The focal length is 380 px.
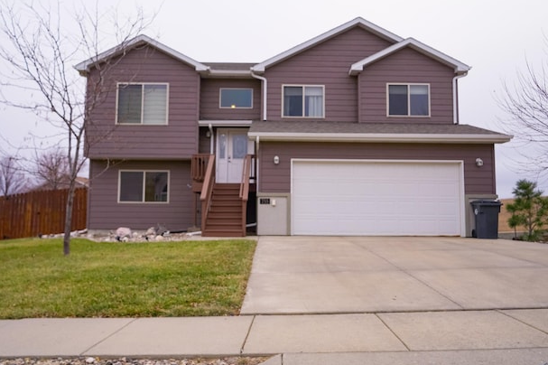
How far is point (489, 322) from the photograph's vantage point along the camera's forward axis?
13.9 feet

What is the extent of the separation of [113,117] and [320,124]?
713 centimetres

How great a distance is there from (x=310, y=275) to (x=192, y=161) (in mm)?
7291

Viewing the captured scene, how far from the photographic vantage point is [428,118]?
1319cm

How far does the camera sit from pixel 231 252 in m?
8.09

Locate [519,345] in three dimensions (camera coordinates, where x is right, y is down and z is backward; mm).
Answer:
(2297, 1525, -3590)

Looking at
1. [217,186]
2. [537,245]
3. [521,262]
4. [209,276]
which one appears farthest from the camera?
[217,186]

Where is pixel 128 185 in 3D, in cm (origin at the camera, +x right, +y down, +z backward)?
(-529, 11, -1394)

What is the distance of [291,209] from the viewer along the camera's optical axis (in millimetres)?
11554

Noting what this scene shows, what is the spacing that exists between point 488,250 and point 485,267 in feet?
7.12

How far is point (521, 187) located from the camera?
12010mm

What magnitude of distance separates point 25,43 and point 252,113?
24.9 ft

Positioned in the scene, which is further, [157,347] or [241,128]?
[241,128]

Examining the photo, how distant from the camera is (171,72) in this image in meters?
13.6

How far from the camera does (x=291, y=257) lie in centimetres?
788

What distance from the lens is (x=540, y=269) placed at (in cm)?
667

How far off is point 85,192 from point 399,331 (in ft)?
44.8

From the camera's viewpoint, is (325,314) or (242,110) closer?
(325,314)

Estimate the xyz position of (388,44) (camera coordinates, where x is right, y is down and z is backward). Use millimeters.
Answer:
(4243, -5099, -14221)

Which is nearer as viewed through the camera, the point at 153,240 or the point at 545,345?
the point at 545,345

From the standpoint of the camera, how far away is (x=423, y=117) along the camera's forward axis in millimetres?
13176

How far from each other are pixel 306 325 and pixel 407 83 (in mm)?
11239

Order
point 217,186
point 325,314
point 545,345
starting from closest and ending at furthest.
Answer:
point 545,345 < point 325,314 < point 217,186
